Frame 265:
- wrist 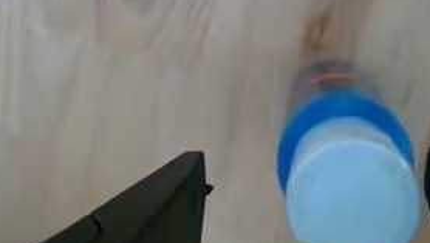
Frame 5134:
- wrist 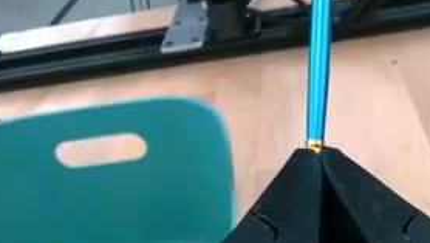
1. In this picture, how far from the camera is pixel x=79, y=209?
0.354 meters
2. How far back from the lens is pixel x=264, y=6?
0.612 meters
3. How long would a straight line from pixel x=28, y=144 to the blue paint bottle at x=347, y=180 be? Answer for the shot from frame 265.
0.165 meters
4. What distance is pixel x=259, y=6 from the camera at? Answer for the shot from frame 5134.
0.615 meters
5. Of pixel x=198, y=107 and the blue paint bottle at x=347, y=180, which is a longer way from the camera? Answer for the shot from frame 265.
pixel x=198, y=107
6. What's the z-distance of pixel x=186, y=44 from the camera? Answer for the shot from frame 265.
0.199 meters
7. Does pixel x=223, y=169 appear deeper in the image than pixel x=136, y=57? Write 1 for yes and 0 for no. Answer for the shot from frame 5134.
0
